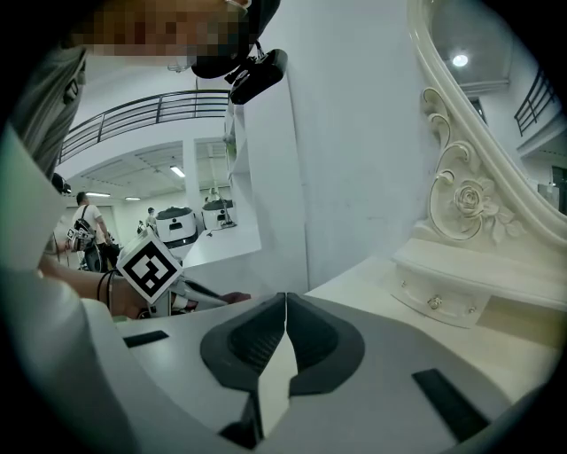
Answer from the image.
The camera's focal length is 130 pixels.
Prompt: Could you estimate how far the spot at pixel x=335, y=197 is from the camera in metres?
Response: 0.453

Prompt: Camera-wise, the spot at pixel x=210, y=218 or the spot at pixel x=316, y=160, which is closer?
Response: spot at pixel x=316, y=160

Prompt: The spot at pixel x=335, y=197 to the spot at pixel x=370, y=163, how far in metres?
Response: 0.167

